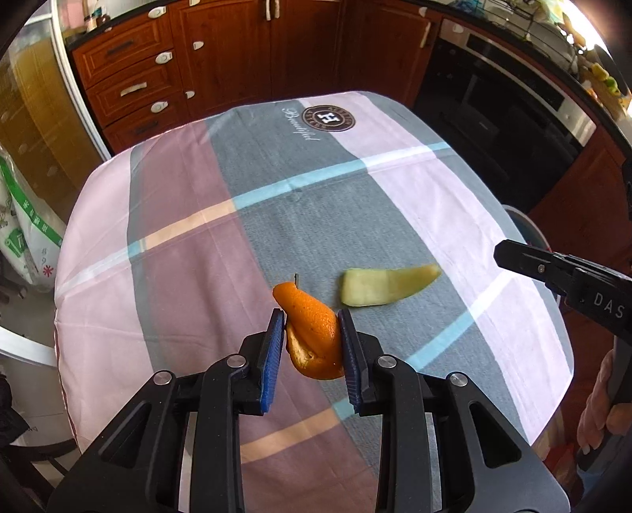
Compute the depth of the yellow-green peel at 388,287 in camera coordinates. Use cm.
It's about 19.7 cm away.
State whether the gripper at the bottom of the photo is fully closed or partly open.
Partly open
For the log: distance between the yellow-green peel at 388,287 and the curled orange peel at 312,335? Use cm.
Looks like 11.7 cm.
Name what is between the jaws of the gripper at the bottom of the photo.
A curled orange peel
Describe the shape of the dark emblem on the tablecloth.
The emblem is round.
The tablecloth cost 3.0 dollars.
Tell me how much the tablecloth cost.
The tablecloth cost 3.0 dollars.
How far away does the spot at pixel 268,179 sit from the point where this was shot? Use cm.
The spot at pixel 268,179 sits about 25.7 cm away.
